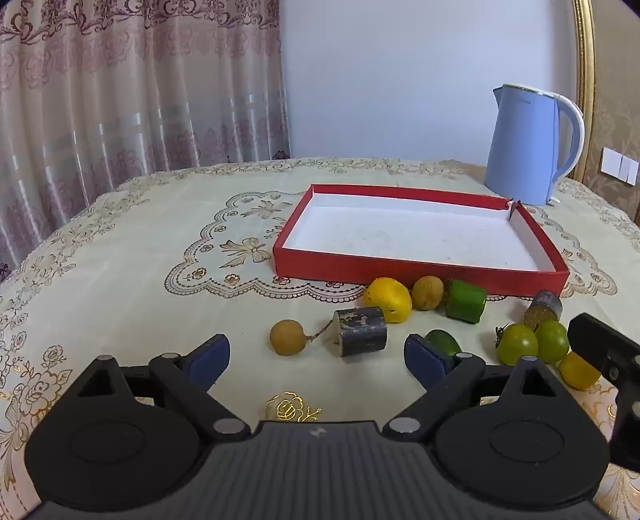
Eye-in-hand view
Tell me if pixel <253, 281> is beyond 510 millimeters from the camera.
no

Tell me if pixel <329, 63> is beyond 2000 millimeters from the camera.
no

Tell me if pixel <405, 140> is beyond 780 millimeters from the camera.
yes

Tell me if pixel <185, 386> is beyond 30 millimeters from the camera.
yes

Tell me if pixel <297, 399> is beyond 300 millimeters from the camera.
no

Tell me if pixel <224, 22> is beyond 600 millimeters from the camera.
yes

